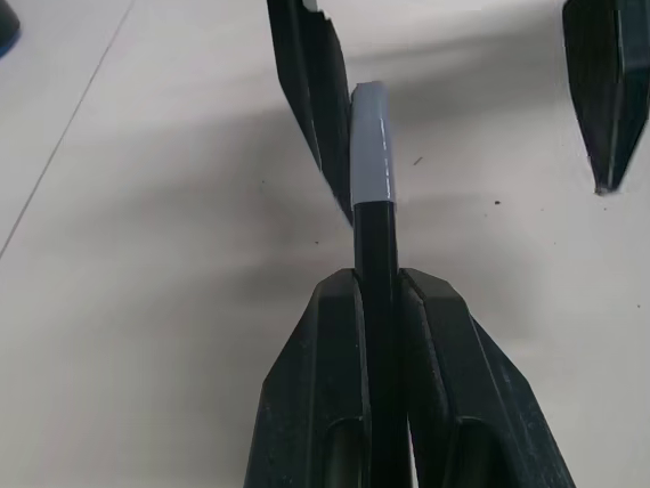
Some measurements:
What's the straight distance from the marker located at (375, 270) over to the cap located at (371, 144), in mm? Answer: about 32 millimeters
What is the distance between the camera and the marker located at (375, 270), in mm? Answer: about 93 millimeters
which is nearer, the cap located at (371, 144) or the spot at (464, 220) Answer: the cap located at (371, 144)
